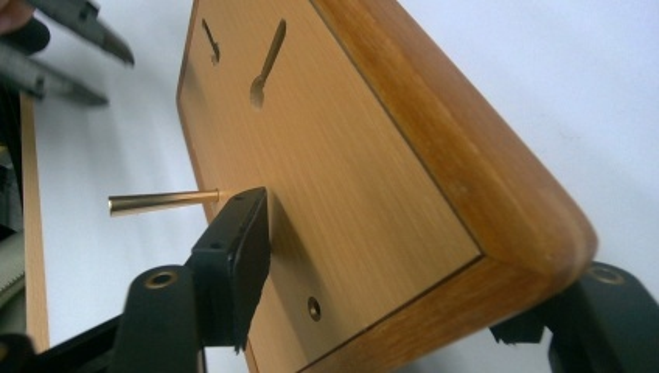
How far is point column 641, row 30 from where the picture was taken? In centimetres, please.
16.8 cm.

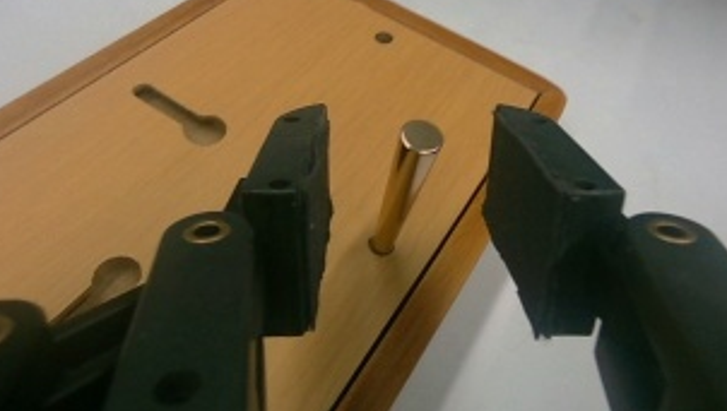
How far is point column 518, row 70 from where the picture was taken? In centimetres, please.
20.1 cm.

